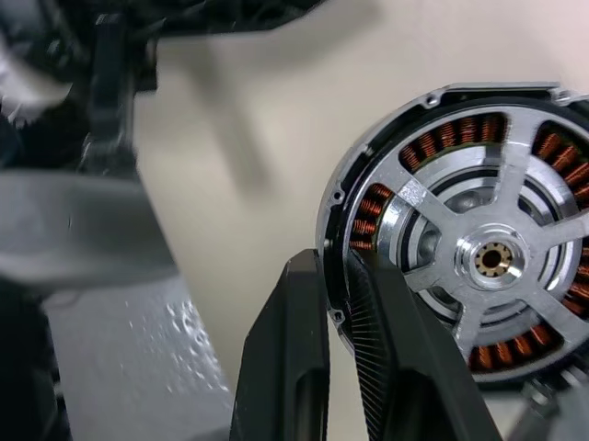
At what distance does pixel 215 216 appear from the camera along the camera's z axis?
167mm

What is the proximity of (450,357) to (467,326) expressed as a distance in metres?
0.033

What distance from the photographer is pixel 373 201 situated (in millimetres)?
93

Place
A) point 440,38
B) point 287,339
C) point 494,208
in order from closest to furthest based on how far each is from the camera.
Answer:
point 287,339 → point 494,208 → point 440,38

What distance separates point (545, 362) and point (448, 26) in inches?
5.41

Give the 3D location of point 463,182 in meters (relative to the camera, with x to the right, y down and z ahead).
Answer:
(0.043, -0.010, 0.089)

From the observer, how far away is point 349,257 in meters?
0.083

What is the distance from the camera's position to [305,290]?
0.072 metres

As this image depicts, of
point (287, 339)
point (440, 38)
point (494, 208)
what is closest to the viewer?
point (287, 339)

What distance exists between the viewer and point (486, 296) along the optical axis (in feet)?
0.287

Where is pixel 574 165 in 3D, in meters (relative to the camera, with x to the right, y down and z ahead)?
(0.068, -0.014, 0.086)

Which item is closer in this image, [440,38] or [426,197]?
[426,197]

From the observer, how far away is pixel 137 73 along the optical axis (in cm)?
12.8

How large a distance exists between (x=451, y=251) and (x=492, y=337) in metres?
0.026

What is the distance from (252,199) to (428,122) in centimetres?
9.4

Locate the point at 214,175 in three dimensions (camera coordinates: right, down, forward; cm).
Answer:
(-3.6, -2.3, 16.9)

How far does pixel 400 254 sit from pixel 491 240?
0.070 feet

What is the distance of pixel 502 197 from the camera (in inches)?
3.35

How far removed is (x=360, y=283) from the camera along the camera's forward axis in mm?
77

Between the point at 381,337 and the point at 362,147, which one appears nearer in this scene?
the point at 381,337

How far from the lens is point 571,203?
0.287 feet
